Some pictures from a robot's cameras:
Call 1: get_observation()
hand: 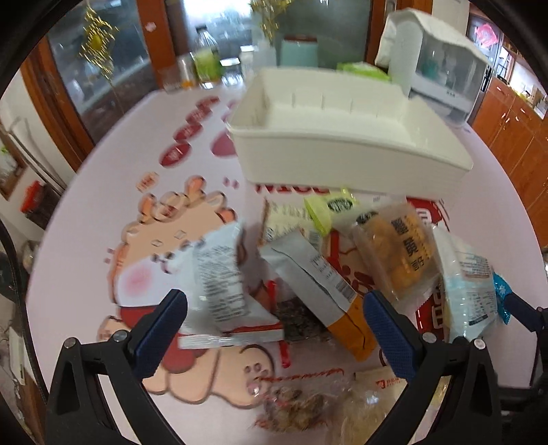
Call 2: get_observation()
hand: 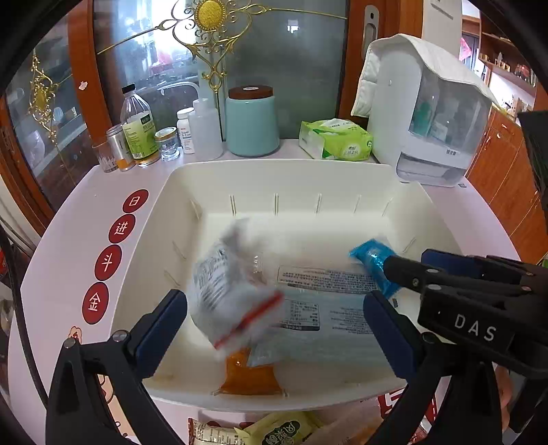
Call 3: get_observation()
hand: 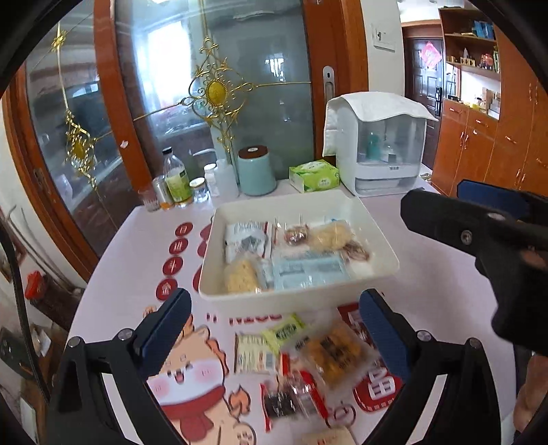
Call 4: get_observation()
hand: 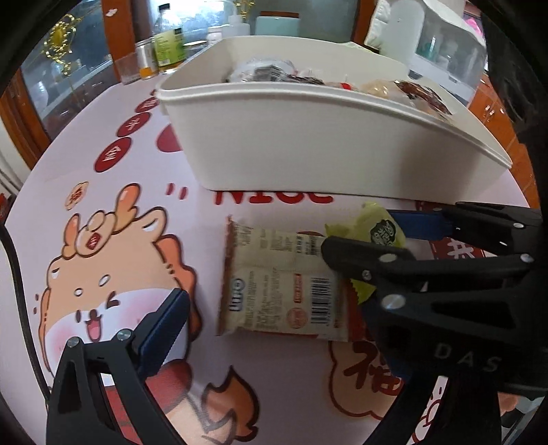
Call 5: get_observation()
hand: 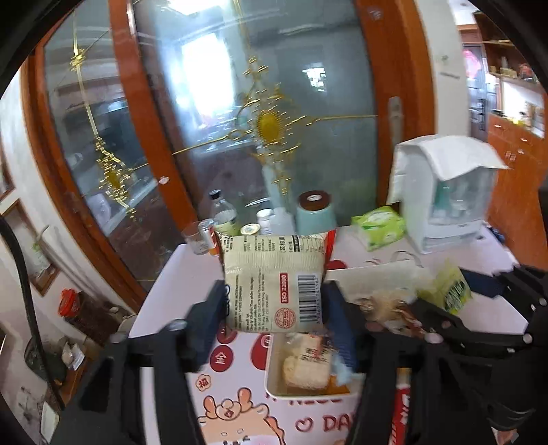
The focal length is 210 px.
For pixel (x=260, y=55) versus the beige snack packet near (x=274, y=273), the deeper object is pixel (x=260, y=55).
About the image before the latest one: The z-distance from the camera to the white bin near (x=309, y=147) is 4.6 inches.
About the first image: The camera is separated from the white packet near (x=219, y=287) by 5.7 inches.
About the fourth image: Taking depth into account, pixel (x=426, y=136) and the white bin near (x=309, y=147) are 3.1 inches apart.
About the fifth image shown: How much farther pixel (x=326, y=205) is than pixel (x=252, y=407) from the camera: 9.3 inches.
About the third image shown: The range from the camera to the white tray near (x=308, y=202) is 18.6 inches.
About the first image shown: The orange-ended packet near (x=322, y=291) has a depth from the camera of 6.1 inches.
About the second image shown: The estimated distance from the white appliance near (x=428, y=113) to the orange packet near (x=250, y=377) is 18.8 inches.
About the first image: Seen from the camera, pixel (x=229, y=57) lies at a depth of 17.3 inches.
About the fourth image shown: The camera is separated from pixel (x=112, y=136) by 8.2 inches.
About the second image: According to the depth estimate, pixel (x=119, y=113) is 14.9 inches from the camera.
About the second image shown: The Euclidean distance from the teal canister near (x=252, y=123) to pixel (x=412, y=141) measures 11.5 inches.
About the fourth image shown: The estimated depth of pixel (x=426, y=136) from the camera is 3.8 inches.
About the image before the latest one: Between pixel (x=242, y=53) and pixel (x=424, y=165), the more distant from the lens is pixel (x=242, y=53).
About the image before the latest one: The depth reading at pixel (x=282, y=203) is 6.1 inches.
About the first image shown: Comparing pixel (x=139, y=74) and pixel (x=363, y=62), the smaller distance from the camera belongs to pixel (x=363, y=62).
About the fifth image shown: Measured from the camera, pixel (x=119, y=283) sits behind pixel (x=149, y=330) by 22.0 inches.
